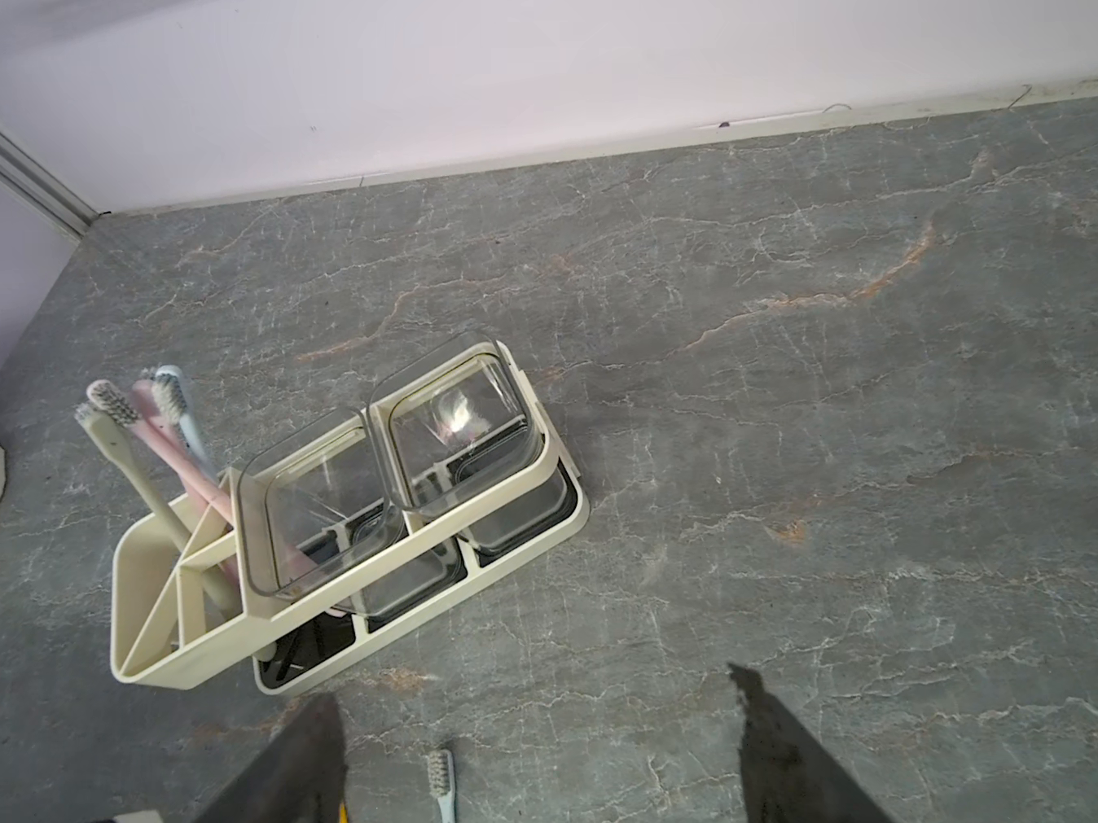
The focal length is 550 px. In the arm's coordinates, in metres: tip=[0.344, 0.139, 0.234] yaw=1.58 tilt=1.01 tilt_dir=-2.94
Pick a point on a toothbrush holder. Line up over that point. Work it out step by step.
Toothbrush holder: pixel (128, 613)
Spot straight below the gripper: (661, 747)
Gap right in the image ≈ -0.246 m
Gap up in the image ≈ 0.051 m
Image right, in the arm's axes = (cos(yaw), sin(yaw)) = (cos(1.58), sin(1.58)) = (-0.009, 1.000)
Image up, in the arm's axes = (-sin(yaw), cos(yaw)) = (-1.000, -0.009)
Move = gap right × image right + gap up × image up = -0.246 × (-0.009, 1.000) + 0.051 × (-1.000, -0.009) = (-0.049, -0.246) m
New position = tip + move = (0.344, 0.139) + (-0.049, -0.246) = (0.295, -0.107) m
Distance to move = √((-0.049)² + (-0.246)²) = 0.251 m
Lined up already (within 0.02 m)? 0.251 ≥ 0.02, so no
